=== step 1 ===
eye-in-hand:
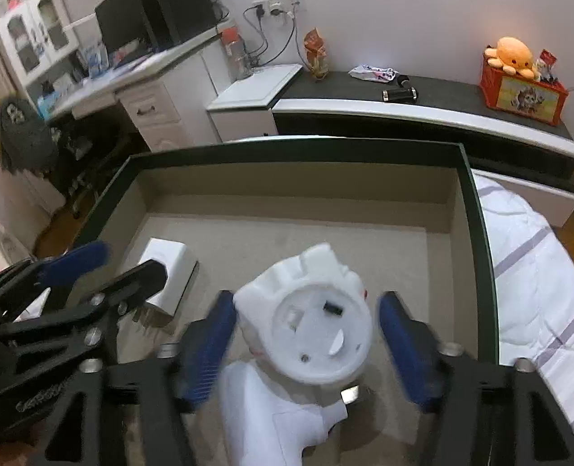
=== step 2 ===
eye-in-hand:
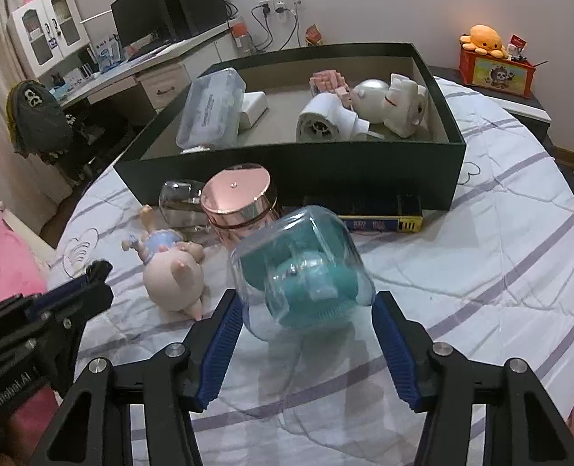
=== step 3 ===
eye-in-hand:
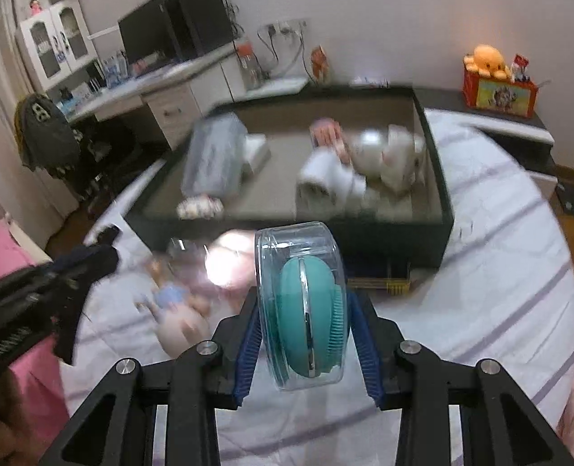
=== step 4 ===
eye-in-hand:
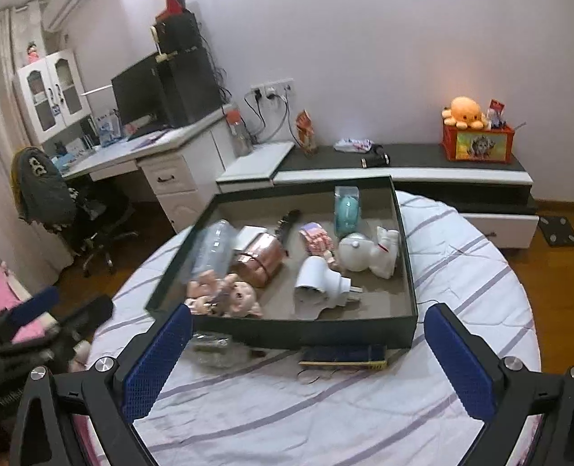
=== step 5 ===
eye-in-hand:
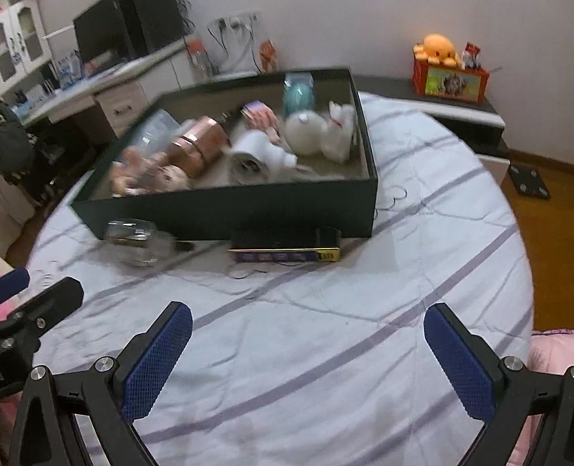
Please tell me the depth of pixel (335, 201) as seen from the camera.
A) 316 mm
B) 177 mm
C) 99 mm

B)

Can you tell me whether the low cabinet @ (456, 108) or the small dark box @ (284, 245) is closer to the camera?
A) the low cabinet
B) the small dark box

B)

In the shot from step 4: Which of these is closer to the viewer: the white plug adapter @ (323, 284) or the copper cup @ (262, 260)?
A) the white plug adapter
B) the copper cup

A)

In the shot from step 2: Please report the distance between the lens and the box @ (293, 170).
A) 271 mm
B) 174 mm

B)

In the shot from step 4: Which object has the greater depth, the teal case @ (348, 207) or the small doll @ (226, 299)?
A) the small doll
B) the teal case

B)

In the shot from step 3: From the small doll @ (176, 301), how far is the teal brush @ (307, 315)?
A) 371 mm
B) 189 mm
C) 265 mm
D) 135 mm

D)

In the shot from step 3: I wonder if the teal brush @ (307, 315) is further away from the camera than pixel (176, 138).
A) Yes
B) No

B)

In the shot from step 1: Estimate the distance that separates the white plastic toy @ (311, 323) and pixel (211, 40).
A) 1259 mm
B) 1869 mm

A)

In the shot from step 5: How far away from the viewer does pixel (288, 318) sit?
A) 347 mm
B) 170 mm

B)

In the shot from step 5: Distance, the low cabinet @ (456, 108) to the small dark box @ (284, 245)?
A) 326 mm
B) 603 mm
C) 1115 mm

C)

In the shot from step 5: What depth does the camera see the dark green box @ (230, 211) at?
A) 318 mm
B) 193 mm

B)

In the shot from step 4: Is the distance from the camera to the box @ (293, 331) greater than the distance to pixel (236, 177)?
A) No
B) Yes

A)

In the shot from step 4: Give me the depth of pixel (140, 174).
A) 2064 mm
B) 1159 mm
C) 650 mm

A)

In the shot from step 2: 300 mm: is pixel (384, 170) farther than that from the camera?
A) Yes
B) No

B)

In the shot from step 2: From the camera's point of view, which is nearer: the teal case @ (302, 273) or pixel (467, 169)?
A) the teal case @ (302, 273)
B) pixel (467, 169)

A)

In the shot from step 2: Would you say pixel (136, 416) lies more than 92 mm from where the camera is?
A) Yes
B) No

A)

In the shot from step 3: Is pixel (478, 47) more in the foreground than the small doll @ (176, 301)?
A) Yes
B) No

B)

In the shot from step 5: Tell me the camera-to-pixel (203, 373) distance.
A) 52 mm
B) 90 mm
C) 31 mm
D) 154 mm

D)

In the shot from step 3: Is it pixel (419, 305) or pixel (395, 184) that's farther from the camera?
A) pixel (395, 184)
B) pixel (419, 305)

A)

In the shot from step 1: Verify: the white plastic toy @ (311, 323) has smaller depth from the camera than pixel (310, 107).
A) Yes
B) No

A)

